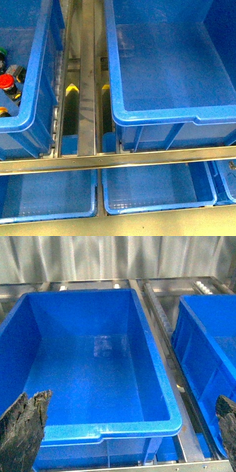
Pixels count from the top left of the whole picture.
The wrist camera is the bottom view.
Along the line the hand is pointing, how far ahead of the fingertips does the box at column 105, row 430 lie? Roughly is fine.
Looks like 10 centimeters.
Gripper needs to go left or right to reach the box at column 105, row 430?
From what I can see, left.
